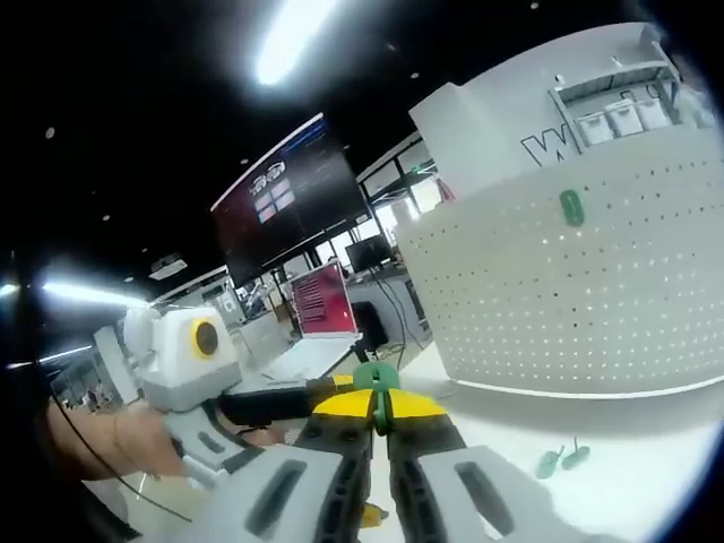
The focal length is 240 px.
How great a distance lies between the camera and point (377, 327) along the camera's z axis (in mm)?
2789

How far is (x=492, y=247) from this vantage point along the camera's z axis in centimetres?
31.8

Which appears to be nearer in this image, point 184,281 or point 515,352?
point 515,352

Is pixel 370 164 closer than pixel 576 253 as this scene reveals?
No

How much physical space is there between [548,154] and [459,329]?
259.3 cm

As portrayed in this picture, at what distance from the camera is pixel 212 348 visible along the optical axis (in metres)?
0.132

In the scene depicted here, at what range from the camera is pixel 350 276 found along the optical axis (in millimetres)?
3473

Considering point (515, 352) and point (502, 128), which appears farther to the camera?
point (502, 128)

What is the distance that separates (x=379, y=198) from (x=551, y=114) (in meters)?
3.544

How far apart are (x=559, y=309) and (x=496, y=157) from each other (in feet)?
8.565

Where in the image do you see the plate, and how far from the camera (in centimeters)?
[566,306], 25.6 centimeters

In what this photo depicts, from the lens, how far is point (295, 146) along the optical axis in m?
0.602

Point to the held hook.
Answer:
(376, 387)

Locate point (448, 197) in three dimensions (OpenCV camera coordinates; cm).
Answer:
(85.2, -95.8, 265.2)

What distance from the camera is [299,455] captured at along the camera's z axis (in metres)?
0.050

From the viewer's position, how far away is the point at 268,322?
4.219 metres

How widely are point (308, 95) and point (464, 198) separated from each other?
2386mm

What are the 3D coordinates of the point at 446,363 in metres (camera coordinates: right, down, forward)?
(0.155, 0.191, 0.495)

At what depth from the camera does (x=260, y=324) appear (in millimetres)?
4111
